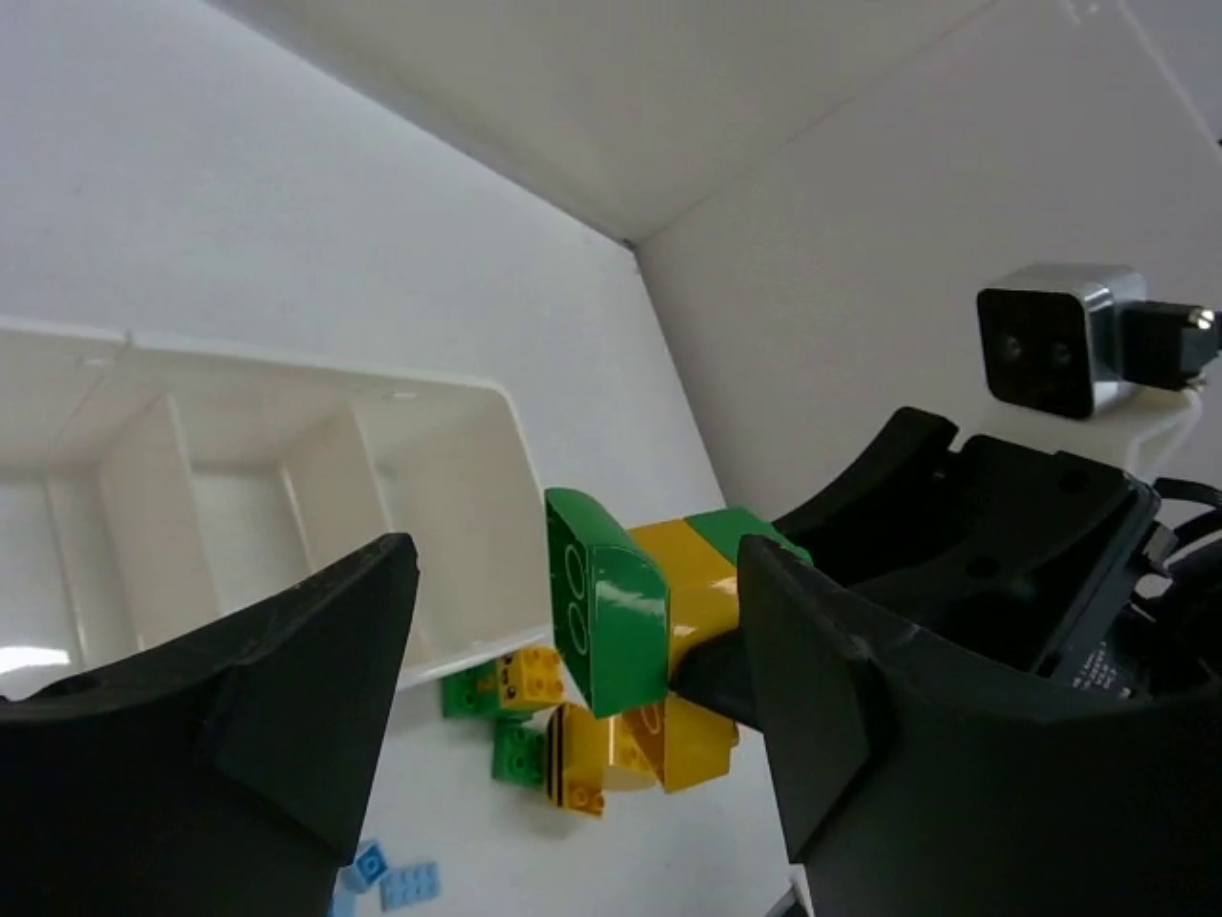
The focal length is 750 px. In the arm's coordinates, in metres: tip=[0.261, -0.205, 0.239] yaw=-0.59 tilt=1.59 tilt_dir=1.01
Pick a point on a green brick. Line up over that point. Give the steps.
Green brick: at (608, 587)
Going straight down, the gripper lands at: (95, 798)
Error right in the image ~ 0.018 m
Error up in the image ~ 0.004 m
Image right, in the arm's axes = (cos(yaw), sin(yaw)) = (cos(-0.59), sin(-0.59)) = (0.831, -0.556)
Image up, in the arm's axes = (-sin(yaw), cos(yaw)) = (0.556, 0.831)
Move = error right * image right + error up * image up = 0.018 * (0.831, -0.556) + 0.004 * (0.556, 0.831) = (0.017, -0.007) m
Goal = tip + move = (0.261, -0.205) + (0.017, -0.007) = (0.278, -0.212) m
Distance to move = sqrt(0.017**2 + (-0.007)**2) = 0.018 m
Lined up to begin with (within 0.02 m)? 0.018 < 0.02, so yes
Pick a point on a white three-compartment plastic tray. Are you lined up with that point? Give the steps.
White three-compartment plastic tray: at (184, 478)
Going straight down, the gripper lands at: (95, 798)
Error right in the image ~ -0.034 m (as if seen from straight overhead; perspective puts the point's pixel right of the landing spot)
Error up in the image ~ 0.092 m
Image right, in the arm's axes = (cos(yaw), sin(yaw)) = (cos(-0.59), sin(-0.59)) = (0.831, -0.556)
Image up, in the arm's axes = (-sin(yaw), cos(yaw)) = (0.556, 0.831)
Move = error right * image right + error up * image up = -0.034 * (0.831, -0.556) + 0.092 * (0.556, 0.831) = (0.023, 0.095) m
Goal = tip + move = (0.261, -0.205) + (0.023, 0.095) = (0.284, -0.110) m
Distance to move = sqrt(0.023**2 + 0.095**2) = 0.098 m
Lined up (within 0.02 m)? 0.098 >= 0.02, so no
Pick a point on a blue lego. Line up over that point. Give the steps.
Blue lego: at (413, 883)
Going straight down, the gripper lands at: (95, 798)
Error right in the image ~ 0.147 m
Error up in the image ~ -0.004 m
Image right, in the arm's axes = (cos(yaw), sin(yaw)) = (cos(-0.59), sin(-0.59)) = (0.831, -0.556)
Image up, in the arm's axes = (-sin(yaw), cos(yaw)) = (0.556, 0.831)
Move = error right * image right + error up * image up = 0.147 * (0.831, -0.556) + (-0.004) * (0.556, 0.831) = (0.120, -0.085) m
Goal = tip + move = (0.261, -0.205) + (0.120, -0.085) = (0.381, -0.290) m
Distance to move = sqrt(0.120**2 + (-0.085)**2) = 0.147 m
Lined up to begin with (within 0.02 m)? 0.147 >= 0.02, so no
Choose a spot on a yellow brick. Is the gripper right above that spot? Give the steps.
Yellow brick: at (527, 673)
Going straight down, the gripper lands at: (95, 798)
Error right in the image ~ 0.167 m
Error up in the image ~ 0.096 m
Image right, in the arm's axes = (cos(yaw), sin(yaw)) = (cos(-0.59), sin(-0.59)) = (0.831, -0.556)
Image up, in the arm's axes = (-sin(yaw), cos(yaw)) = (0.556, 0.831)
Move = error right * image right + error up * image up = 0.167 * (0.831, -0.556) + 0.096 * (0.556, 0.831) = (0.192, -0.013) m
Goal = tip + move = (0.261, -0.205) + (0.192, -0.013) = (0.453, -0.218) m
Distance to move = sqrt(0.192**2 + (-0.013)**2) = 0.192 m
Lined up (within 0.02 m)? 0.192 >= 0.02, so no
